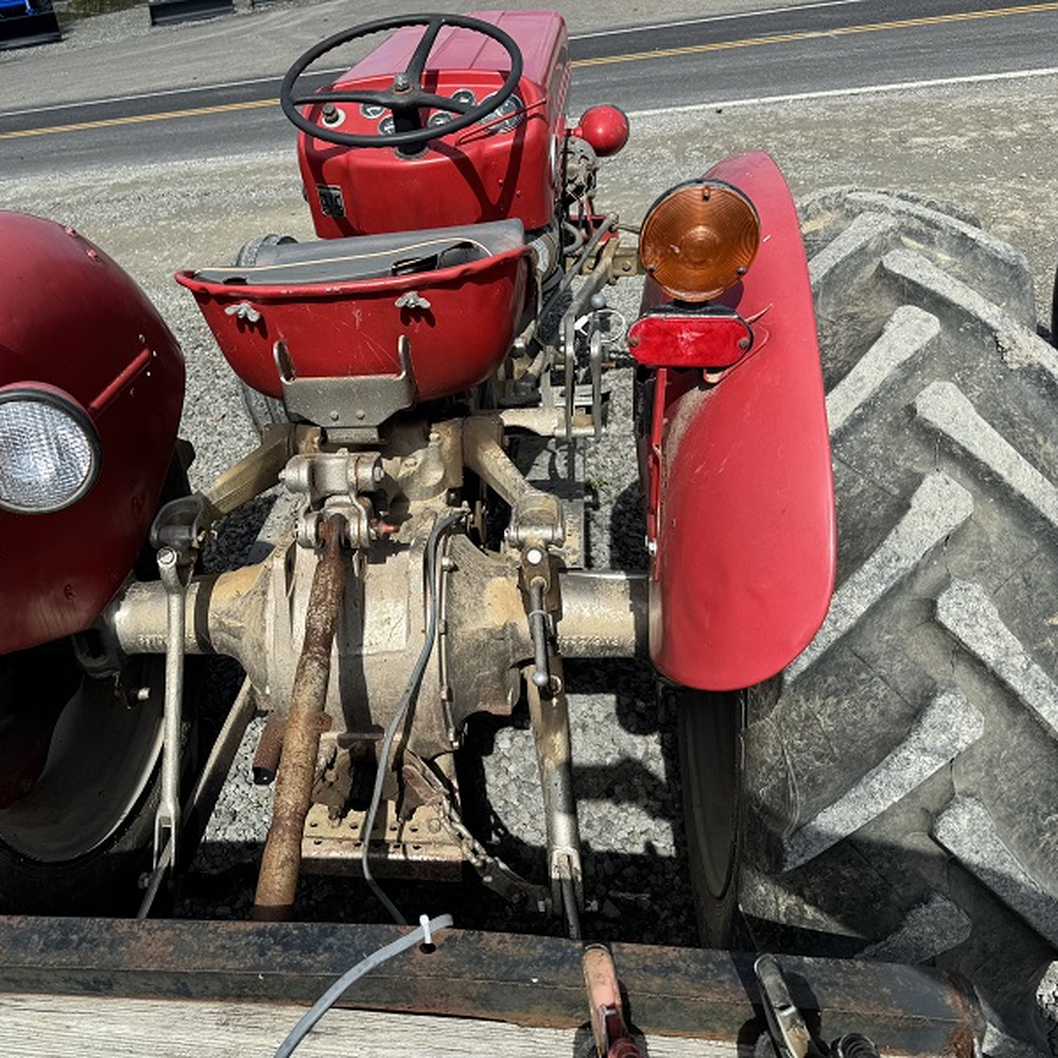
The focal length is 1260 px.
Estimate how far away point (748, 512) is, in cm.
131.8
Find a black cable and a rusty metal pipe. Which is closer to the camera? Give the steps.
Black cable: at (402, 713), depth: about 153.8 cm
Rusty metal pipe: at (302, 734), depth: about 134.0 cm
Compare the depths: 134.0 < 153.8
Closer: rusty metal pipe
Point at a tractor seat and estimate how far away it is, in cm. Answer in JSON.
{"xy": [372, 256], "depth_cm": 174.6}
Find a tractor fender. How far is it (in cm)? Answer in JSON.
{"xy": [746, 476], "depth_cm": 133.7}
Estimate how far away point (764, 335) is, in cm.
143.2
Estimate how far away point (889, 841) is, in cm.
128.1
